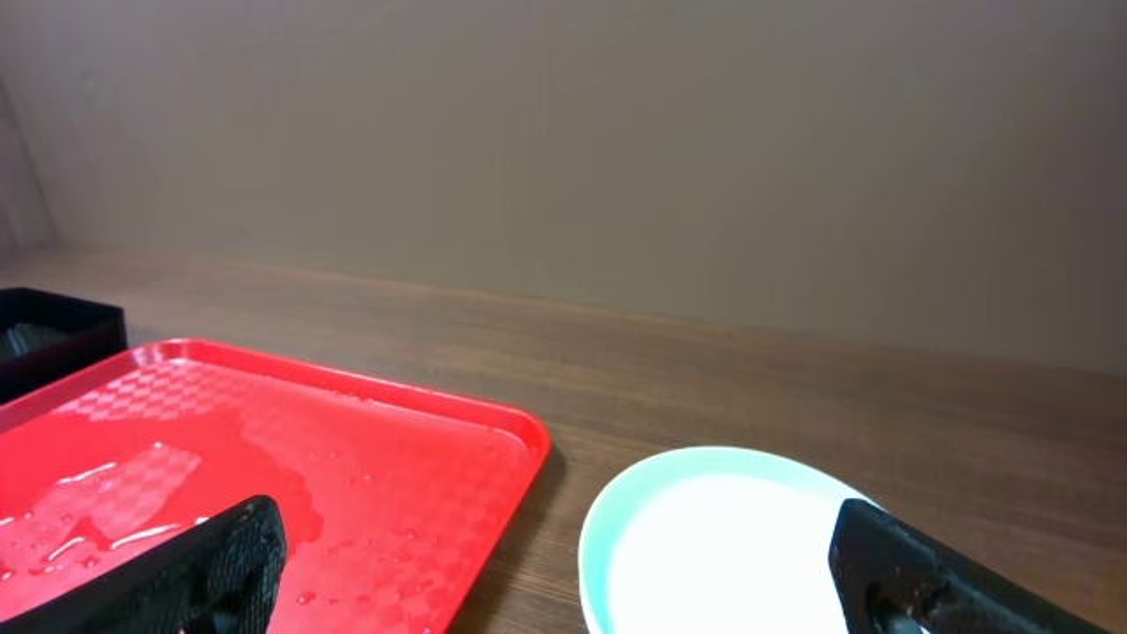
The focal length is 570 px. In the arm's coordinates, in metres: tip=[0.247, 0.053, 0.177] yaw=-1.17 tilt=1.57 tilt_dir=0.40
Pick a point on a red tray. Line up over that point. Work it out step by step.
Red tray: at (198, 423)
Spot straight below the gripper: below the image
Gap right in the image: about -0.276 m
Gap up in the image: about 0.285 m
Image right, in the arm's axes = (cos(yaw), sin(yaw)) = (cos(-1.17), sin(-1.17)) = (0.390, -0.921)
Image up, in the arm's axes = (-sin(yaw), cos(yaw)) = (0.921, 0.390)
Move = gap right * image right + gap up * image up = -0.276 * (0.390, -0.921) + 0.285 * (0.921, 0.390) = (0.155, 0.365) m
New position = tip + move = (0.247, 0.053) + (0.155, 0.365) = (0.402, 0.418) m
Length of the move = sqrt(0.155^2 + 0.365^2) = 0.397 m
Lined up to begin with (within 0.02 m)? 0.397 >= 0.02, so no
